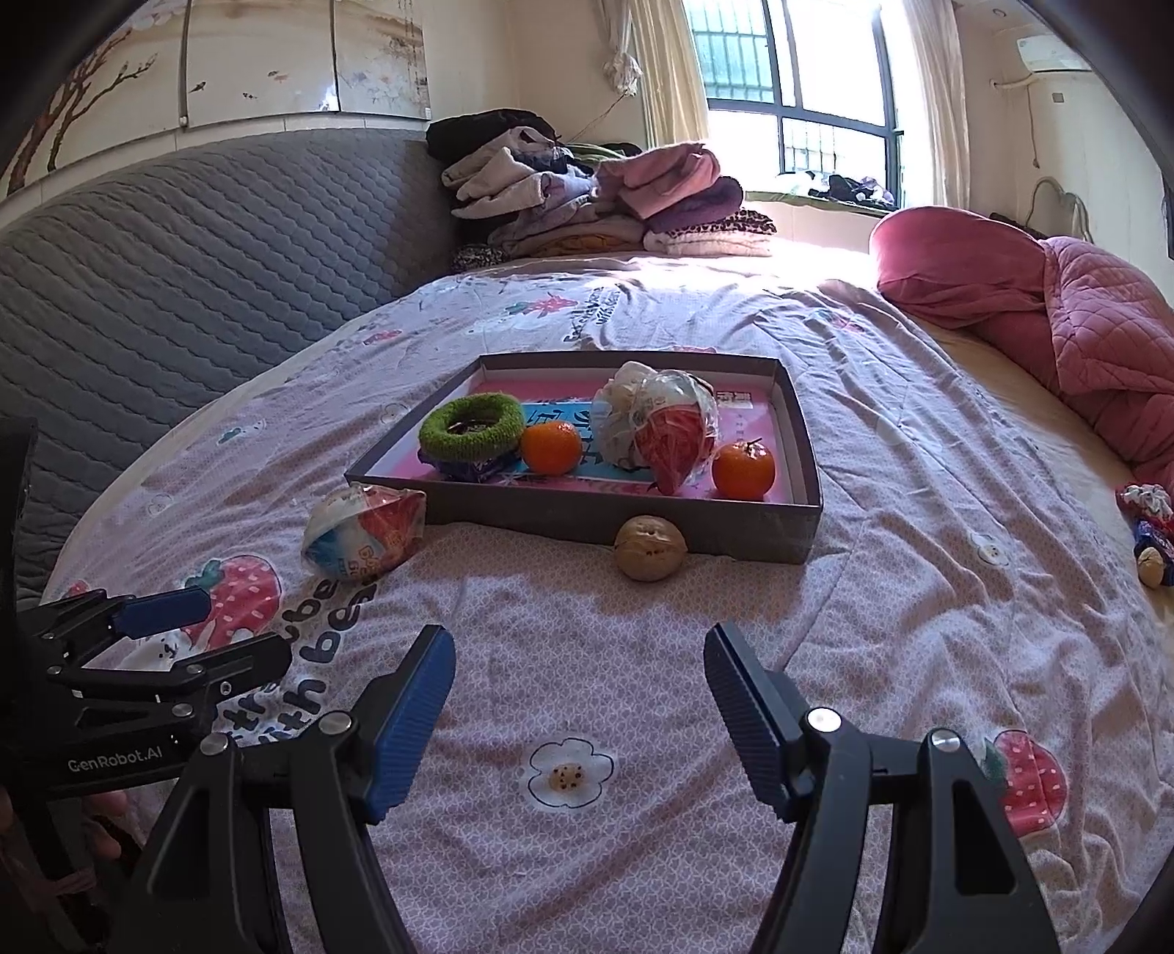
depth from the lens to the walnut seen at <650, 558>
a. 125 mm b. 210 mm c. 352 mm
b.

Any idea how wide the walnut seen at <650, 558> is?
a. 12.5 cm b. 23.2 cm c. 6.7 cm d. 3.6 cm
d.

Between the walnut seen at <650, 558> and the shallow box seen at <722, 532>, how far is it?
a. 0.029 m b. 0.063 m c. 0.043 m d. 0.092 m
c.

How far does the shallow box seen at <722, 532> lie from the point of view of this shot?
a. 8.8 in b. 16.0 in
a.

